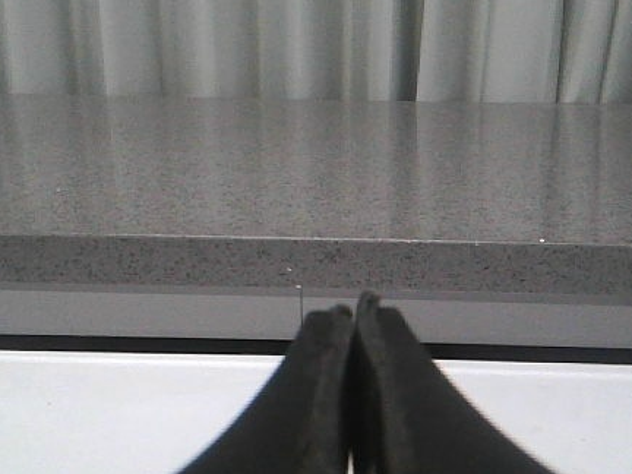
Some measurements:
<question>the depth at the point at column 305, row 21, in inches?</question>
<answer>42.3in</answer>
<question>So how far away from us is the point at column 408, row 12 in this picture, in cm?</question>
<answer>107.2cm</answer>
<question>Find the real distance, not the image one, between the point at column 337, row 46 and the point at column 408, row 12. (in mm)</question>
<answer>124mm</answer>
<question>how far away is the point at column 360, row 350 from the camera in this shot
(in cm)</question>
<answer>11.2cm</answer>
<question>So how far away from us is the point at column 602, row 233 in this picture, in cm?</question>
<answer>52.2cm</answer>
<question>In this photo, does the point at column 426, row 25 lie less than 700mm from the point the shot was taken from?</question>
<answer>nope</answer>
